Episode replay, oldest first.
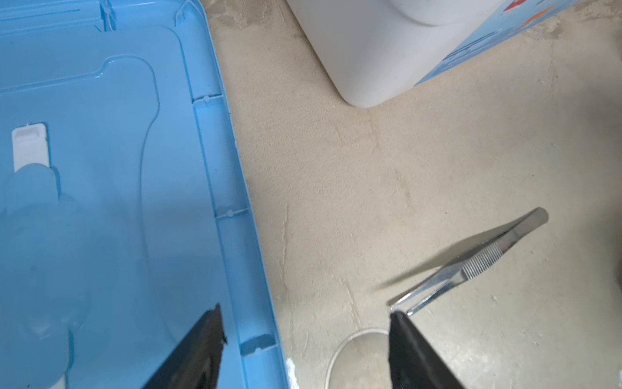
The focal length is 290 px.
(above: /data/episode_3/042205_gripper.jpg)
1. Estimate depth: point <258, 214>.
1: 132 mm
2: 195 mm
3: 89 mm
2
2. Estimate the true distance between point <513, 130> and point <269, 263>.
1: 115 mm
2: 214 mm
2
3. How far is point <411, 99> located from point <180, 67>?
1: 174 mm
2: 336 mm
1
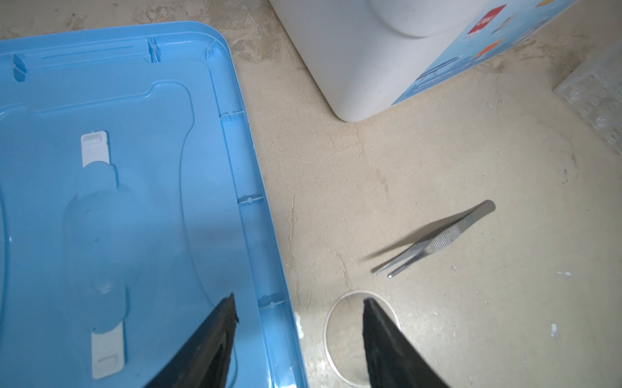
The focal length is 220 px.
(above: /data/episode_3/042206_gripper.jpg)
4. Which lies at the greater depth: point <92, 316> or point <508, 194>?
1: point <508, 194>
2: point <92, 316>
1
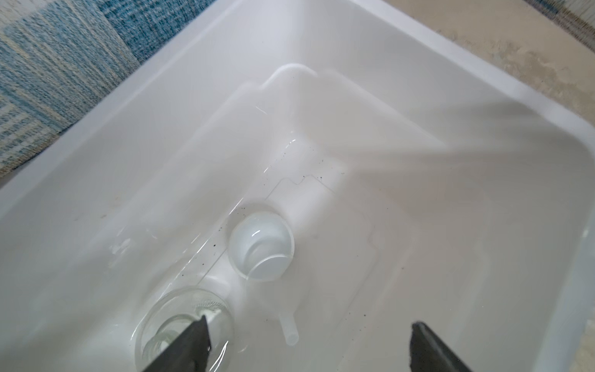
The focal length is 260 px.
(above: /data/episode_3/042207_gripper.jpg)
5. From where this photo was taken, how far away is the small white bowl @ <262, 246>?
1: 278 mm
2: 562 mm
1
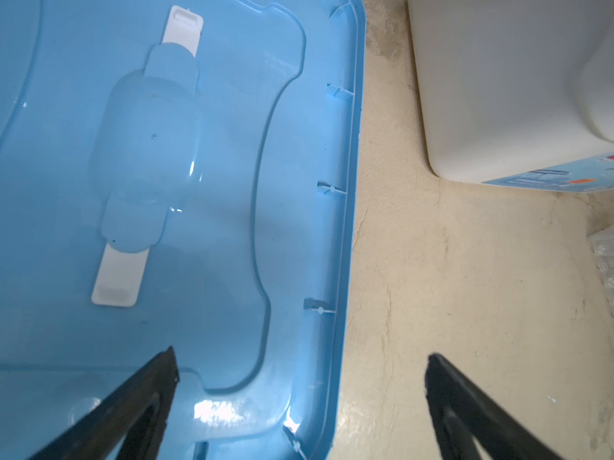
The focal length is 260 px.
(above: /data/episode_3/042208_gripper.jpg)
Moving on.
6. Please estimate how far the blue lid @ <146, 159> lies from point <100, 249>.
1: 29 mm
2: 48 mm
2
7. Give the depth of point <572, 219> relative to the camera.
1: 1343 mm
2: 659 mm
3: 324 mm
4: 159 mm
3
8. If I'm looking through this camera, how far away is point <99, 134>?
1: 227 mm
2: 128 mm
2
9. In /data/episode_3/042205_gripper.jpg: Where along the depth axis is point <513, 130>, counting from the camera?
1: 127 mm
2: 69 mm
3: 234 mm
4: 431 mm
3
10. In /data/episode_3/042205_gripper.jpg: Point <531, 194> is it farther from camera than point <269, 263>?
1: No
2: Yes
2
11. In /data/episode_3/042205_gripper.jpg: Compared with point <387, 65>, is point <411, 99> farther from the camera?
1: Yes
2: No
1
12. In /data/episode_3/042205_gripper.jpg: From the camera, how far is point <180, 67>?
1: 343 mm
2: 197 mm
2
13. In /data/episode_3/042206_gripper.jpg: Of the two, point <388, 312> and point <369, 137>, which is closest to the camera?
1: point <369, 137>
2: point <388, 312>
2
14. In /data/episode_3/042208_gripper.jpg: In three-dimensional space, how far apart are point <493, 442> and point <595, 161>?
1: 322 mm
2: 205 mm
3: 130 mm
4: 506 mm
2
